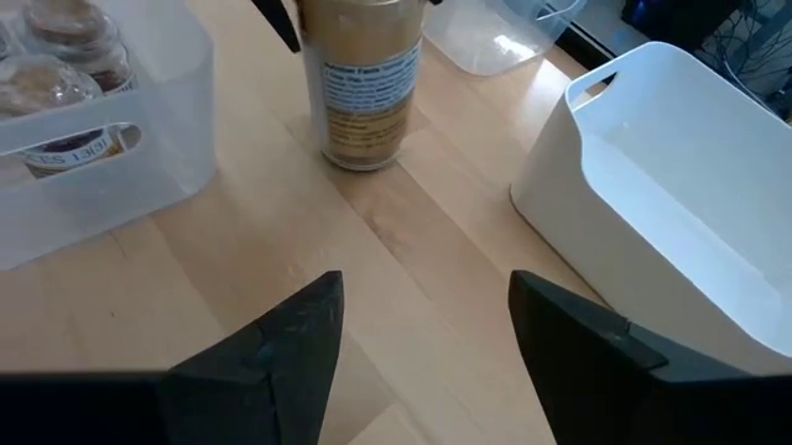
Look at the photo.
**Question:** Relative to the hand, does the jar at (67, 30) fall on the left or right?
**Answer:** Left

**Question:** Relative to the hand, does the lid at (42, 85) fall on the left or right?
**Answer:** Left

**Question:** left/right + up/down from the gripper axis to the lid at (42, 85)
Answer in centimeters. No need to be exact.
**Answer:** Left by 16 cm and up by 5 cm

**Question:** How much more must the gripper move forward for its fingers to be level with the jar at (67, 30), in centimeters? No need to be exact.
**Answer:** Approximately 11 cm

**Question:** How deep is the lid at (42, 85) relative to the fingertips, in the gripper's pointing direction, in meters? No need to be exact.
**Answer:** Approximately 0.08 m

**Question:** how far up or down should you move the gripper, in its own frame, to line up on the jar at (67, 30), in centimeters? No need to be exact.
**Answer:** Up by 7 cm

